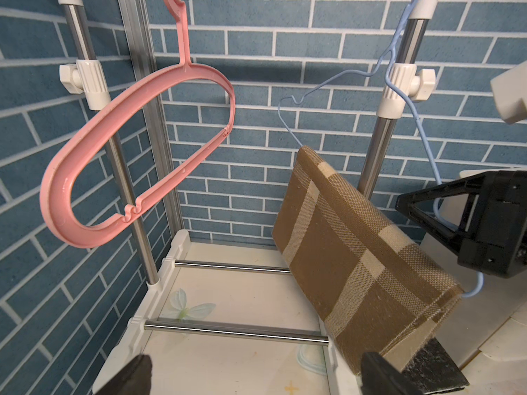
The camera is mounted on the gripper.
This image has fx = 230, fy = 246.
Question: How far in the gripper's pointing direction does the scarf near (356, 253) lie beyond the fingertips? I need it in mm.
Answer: 201 mm

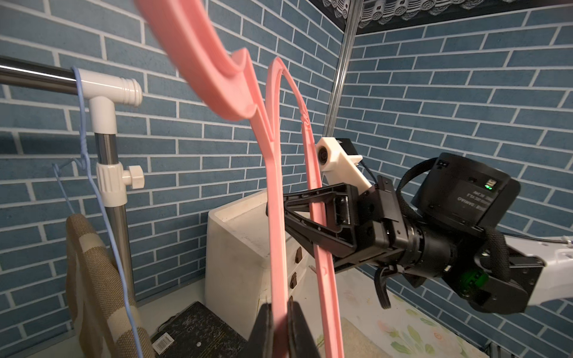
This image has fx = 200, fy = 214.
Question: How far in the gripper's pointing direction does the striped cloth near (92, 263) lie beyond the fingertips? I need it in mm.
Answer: 142 mm

